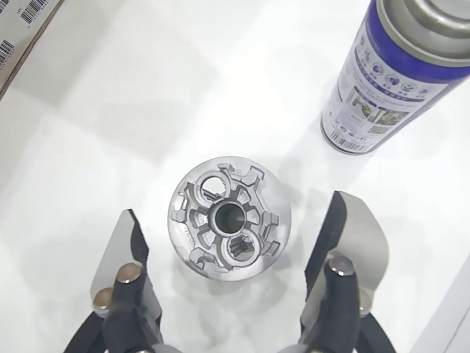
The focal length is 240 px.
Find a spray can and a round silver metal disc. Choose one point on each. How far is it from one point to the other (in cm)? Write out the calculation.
Spray can: pixel (439, 15), depth ≈ 6.4 cm
Round silver metal disc: pixel (229, 210), depth ≈ 10.5 cm
Offset in the image plane ≈ 8.6 cm
Depth offset = 10.5 - 6.4 = 4.1 cm
Total distance = √(offset in the image plane² + depth offset²) = √(8.6² + 4.1²) = 9.5 cm
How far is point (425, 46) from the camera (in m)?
0.070
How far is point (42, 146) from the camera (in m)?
0.193
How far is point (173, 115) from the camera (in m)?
0.180
